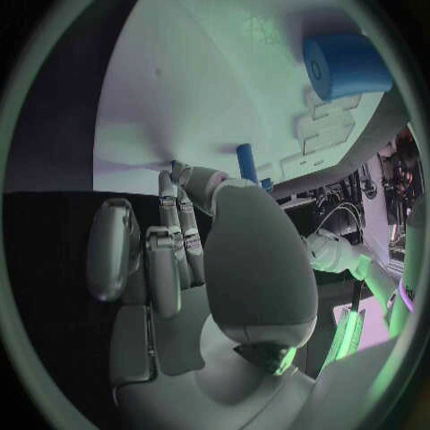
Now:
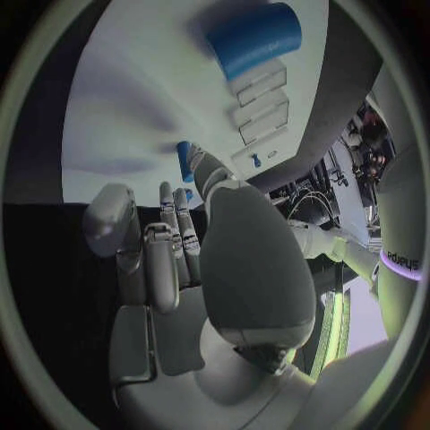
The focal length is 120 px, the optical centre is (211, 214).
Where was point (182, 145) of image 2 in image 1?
[244, 148]
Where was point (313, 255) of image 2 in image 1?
[338, 270]
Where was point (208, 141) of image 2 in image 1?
[265, 145]
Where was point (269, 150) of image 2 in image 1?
[317, 159]
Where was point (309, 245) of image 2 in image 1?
[337, 260]
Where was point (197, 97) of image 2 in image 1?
[273, 99]
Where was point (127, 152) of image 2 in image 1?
[178, 147]
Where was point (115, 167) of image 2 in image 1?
[159, 161]
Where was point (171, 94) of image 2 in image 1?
[248, 89]
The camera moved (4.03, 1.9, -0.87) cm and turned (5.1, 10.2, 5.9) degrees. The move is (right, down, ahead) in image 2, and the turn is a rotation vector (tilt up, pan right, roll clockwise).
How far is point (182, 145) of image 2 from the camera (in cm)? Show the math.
In image 1: (244, 148)
Lens distortion: too large to triangulate
Depth by eye ≈ 12.5 cm
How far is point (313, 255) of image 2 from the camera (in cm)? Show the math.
In image 1: (338, 270)
Lens distortion: too large to triangulate
Depth by eye ≈ 31.2 cm
